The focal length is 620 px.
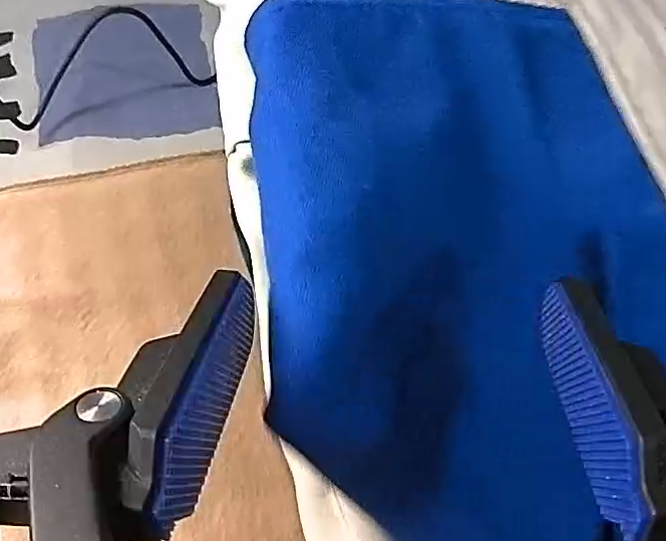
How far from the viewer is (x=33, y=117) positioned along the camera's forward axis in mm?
316

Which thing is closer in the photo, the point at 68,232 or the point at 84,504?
the point at 84,504

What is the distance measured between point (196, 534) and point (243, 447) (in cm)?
4.1

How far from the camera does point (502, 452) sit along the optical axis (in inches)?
5.25

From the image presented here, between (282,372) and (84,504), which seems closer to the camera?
(84,504)

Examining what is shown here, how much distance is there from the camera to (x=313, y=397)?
4.85 inches

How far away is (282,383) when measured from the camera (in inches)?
4.86

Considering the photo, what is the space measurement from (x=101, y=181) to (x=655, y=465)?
0.277 metres

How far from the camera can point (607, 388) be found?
84 millimetres

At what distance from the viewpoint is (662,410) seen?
0.077 m

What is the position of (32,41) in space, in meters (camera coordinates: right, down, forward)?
(-0.203, -0.139, 0.356)

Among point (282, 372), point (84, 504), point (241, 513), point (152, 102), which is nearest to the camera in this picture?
point (84, 504)

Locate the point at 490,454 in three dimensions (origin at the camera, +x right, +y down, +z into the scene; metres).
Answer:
(0.034, 0.042, 0.133)

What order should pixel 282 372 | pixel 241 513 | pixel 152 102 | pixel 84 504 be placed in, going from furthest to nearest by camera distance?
pixel 152 102 → pixel 241 513 → pixel 282 372 → pixel 84 504

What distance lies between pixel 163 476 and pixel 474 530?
0.082 meters

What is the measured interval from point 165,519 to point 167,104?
0.999 feet

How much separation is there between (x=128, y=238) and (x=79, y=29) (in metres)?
0.186

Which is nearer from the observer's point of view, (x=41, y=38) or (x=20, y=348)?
(x=20, y=348)

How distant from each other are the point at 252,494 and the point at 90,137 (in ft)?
0.655

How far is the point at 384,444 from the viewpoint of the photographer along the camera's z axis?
0.417 feet

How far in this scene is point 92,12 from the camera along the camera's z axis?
0.380 m

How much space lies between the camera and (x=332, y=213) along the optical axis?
0.442 feet

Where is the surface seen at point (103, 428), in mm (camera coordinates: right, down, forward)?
(-30, 22, 77)
